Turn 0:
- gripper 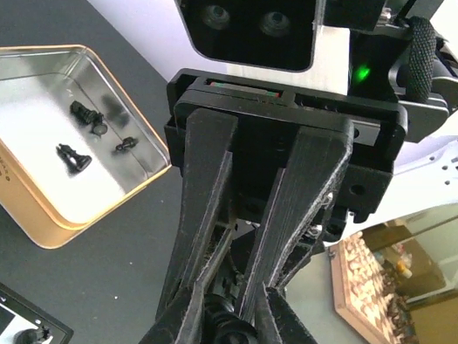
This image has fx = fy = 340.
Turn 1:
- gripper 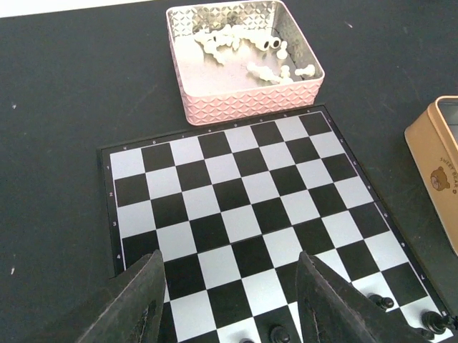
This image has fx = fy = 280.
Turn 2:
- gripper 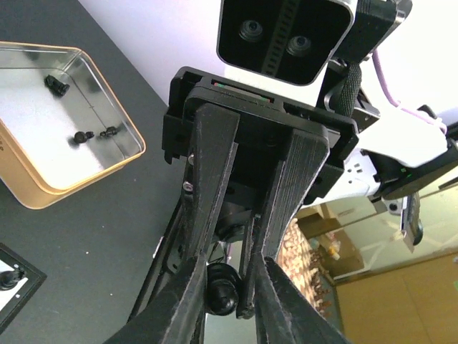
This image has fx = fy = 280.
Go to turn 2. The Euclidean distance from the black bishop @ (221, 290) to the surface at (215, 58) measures 62.6 cm.
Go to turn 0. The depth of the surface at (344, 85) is 13.9 cm.
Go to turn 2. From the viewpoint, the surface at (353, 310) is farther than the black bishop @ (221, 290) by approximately 299.6 cm.
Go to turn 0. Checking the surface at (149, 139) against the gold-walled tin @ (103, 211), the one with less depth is the gold-walled tin @ (103, 211).
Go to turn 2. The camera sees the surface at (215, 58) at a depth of 64.2 cm.
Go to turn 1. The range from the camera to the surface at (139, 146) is 30.6 cm.
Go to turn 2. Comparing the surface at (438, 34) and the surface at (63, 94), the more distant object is the surface at (438, 34).
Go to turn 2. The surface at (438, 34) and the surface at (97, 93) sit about 66.7 cm from each other.
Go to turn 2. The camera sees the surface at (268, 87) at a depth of 16.3 cm.
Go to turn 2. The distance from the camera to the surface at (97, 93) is 44.3 cm.
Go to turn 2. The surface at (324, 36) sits 9.7 cm from the camera.
